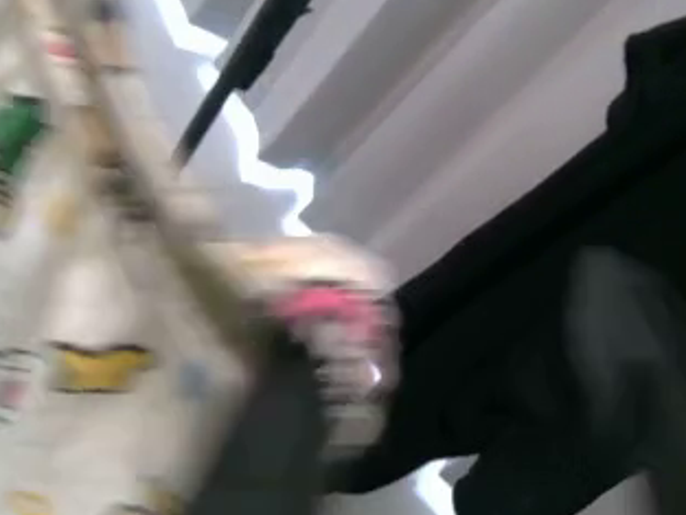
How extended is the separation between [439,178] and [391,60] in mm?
241

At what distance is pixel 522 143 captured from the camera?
112.4 centimetres

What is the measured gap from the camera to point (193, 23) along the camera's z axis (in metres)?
1.609

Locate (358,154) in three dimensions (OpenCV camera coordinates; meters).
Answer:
(0.033, -0.199, 1.392)

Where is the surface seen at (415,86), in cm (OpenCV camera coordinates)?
(13.2, -30.5, 127.8)

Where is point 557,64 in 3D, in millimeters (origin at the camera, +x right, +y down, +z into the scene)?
(330, -296, 1072)

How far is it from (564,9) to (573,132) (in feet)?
0.605

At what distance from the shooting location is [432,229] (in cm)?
126.5

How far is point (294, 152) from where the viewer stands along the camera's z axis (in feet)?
4.927

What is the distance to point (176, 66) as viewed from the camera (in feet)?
4.985

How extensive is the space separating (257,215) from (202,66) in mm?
367

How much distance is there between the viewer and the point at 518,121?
3.705ft

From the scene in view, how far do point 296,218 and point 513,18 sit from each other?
1.937 feet

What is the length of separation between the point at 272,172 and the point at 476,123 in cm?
49.0

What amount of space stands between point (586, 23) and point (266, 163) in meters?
0.726

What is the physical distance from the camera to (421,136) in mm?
1283

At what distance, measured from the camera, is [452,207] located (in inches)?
48.47

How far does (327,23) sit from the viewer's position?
1372 millimetres
